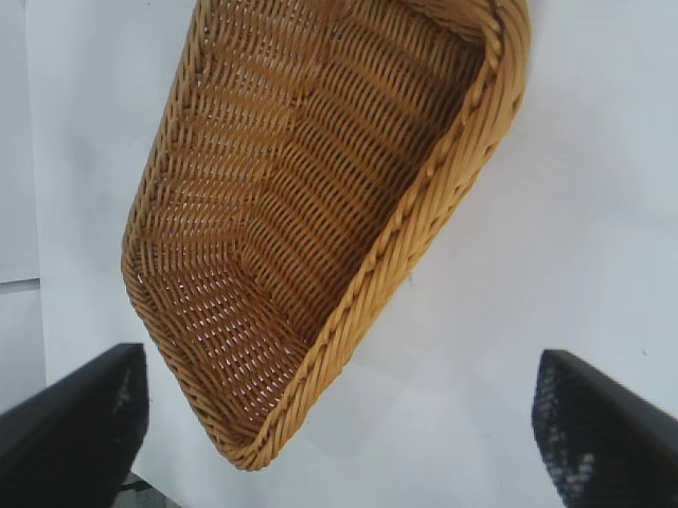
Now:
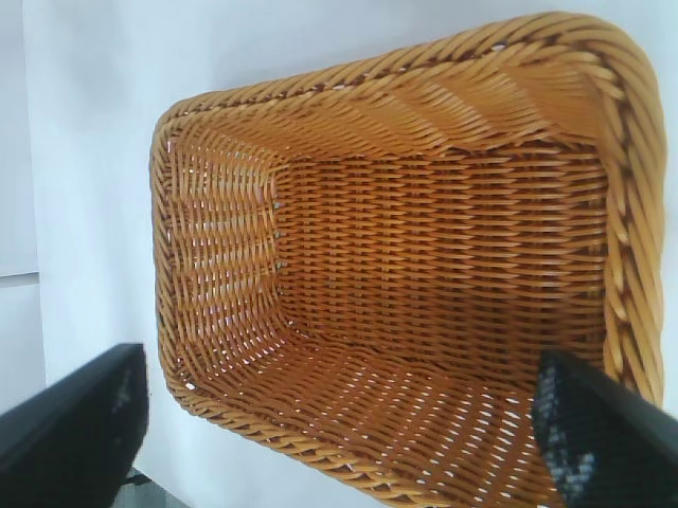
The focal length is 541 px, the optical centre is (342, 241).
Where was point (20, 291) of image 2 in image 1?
[20, 297]
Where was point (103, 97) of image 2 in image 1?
[103, 103]
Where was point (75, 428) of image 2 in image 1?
on the gripper
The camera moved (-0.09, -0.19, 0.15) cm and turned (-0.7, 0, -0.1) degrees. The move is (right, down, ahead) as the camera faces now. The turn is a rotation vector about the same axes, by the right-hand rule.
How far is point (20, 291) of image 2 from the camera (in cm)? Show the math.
Match in image 1: (20, 297)
Lens distortion: small
Without the rotation = (20, 297) rotated by (0.7, 0, 0.1) degrees = (20, 290)
Disparity in y = 290 - 291 = -1 px, too small to triangulate
Estimated depth: about 69.5 cm
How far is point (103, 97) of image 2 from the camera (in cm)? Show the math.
Match in image 1: (103, 103)
Lens distortion: small
Without the rotation = (103, 103) rotated by (0.7, 0, 0.1) degrees = (102, 96)
Disparity in x = 102 - 103 = -1 px, too small to triangulate
Estimated depth: about 52.8 cm
